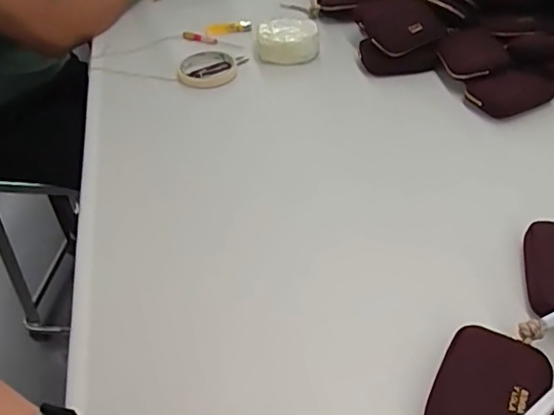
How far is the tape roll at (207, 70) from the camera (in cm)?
82.9
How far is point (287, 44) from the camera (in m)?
0.848
